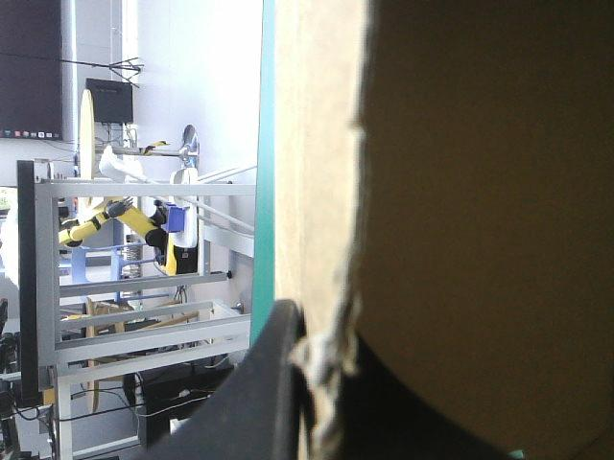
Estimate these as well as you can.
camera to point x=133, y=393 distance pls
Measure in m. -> 1.401 meters.
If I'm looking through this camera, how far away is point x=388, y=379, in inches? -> It's roughly 3.1 inches from the lens.
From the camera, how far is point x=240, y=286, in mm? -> 1825 millimeters, roughly.
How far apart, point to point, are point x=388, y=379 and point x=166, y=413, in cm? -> About 150.5 centimeters apart.
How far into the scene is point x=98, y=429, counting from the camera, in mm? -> Estimated at 1350 millimeters.
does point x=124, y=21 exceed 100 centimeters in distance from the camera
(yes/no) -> Yes
